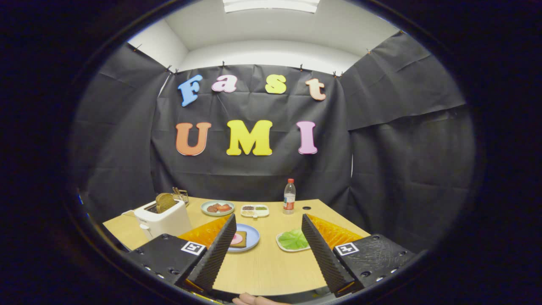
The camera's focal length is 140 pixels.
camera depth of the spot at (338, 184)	108.1 centimeters
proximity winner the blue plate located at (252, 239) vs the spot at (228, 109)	The blue plate located at (252, 239)
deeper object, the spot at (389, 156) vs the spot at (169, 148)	The spot at (169, 148)
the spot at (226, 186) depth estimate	99.0 centimeters
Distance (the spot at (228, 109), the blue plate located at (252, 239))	105.9 centimeters
